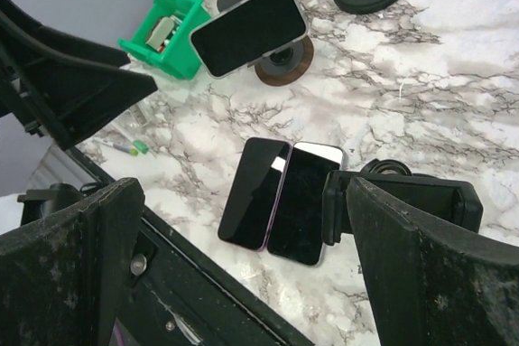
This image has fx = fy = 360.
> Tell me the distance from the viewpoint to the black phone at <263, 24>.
44.8 centimeters.
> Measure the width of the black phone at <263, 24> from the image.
7.0 centimeters.
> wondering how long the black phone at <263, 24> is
14.6 centimeters.
